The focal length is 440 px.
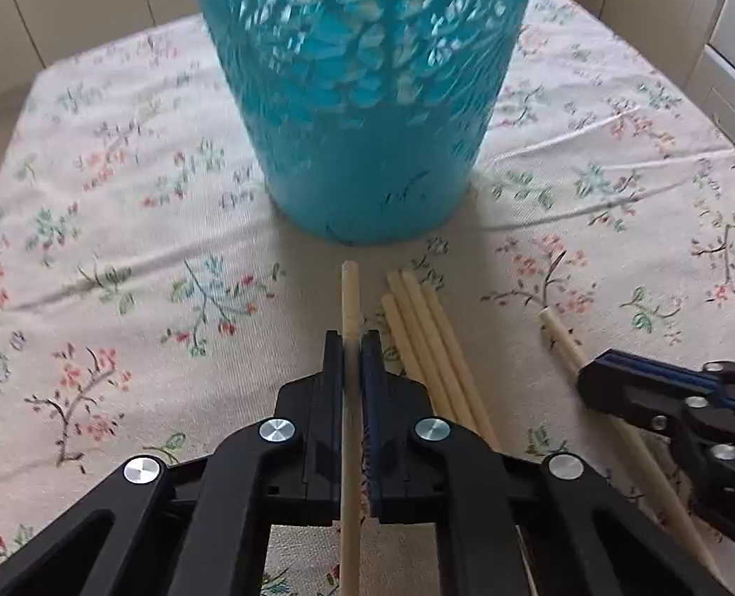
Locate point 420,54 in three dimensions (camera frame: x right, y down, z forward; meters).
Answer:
(0.015, -0.064, 0.101)

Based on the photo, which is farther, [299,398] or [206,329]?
[206,329]

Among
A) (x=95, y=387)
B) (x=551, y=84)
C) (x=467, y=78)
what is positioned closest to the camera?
(x=467, y=78)

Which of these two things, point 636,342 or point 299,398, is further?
point 636,342

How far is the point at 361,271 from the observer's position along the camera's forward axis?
7.26 inches

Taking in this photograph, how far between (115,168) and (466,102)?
197 mm

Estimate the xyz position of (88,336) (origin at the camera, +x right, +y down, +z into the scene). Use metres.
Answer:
(-0.122, 0.021, 0.164)

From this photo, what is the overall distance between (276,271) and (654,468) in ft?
0.592

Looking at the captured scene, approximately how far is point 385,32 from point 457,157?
69 mm

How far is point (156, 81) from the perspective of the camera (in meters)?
0.251

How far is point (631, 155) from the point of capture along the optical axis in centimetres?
21.8

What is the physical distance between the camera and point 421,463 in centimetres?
7.8

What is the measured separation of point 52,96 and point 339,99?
290 millimetres

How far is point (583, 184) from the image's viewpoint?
20.7 cm

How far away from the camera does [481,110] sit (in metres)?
0.139

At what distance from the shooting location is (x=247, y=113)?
141 mm

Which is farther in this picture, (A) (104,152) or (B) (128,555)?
(A) (104,152)

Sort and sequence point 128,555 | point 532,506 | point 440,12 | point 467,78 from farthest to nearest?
point 467,78
point 440,12
point 532,506
point 128,555

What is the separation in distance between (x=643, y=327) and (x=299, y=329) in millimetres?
151

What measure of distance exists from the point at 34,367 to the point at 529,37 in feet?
1.264

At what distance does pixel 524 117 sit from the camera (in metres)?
0.231

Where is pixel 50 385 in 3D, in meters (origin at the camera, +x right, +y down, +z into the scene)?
(-0.136, 0.044, 0.151)

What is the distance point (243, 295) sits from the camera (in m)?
0.177
